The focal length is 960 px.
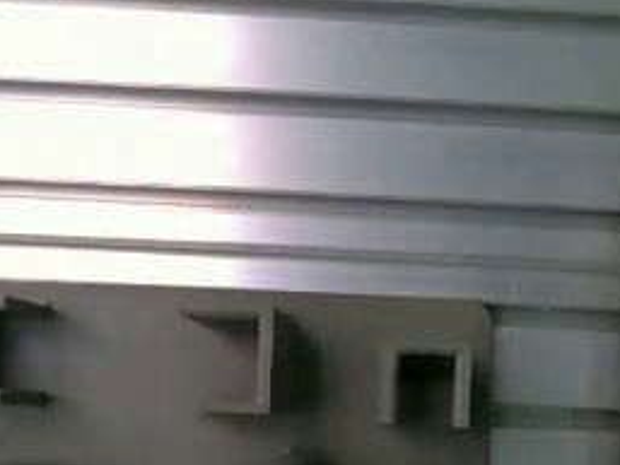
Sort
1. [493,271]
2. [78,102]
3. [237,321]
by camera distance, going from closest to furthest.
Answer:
[237,321] → [493,271] → [78,102]

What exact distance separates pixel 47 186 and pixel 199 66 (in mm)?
77

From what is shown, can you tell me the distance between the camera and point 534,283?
1.222ft

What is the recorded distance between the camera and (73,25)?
410 millimetres

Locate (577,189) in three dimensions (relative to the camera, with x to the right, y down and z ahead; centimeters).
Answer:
(10.6, -1.7, 37.6)

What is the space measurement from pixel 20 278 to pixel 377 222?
0.142m

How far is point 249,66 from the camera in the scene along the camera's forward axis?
15.70 inches

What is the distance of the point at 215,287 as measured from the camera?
0.383 meters

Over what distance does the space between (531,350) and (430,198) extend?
0.237 feet

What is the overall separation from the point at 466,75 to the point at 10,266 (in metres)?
0.195

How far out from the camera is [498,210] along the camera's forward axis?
37.9 cm

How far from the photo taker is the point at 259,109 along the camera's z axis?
0.396m

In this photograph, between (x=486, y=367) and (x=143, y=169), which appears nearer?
(x=486, y=367)

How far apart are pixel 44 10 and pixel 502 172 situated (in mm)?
193

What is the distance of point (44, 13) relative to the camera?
1.352 feet

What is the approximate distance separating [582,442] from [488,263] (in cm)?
8.0

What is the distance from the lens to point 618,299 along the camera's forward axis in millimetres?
367

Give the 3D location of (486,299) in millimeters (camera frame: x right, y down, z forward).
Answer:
(70, 26, 373)

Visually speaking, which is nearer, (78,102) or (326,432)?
(326,432)

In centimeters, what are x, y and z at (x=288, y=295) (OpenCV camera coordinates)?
(-0.8, 2.5, 37.8)

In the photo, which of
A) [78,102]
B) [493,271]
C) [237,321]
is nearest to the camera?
[237,321]

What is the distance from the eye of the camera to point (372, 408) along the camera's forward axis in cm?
36.5
